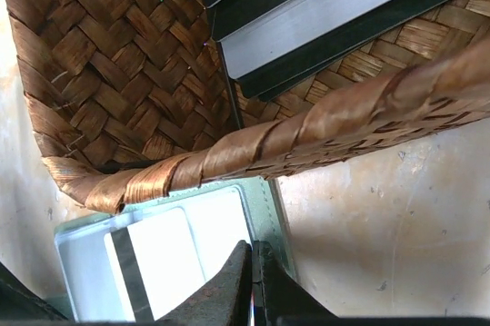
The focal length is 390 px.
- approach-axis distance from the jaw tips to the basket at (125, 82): 1.1 centimeters.
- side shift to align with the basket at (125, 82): 3.4 centimeters to the left.
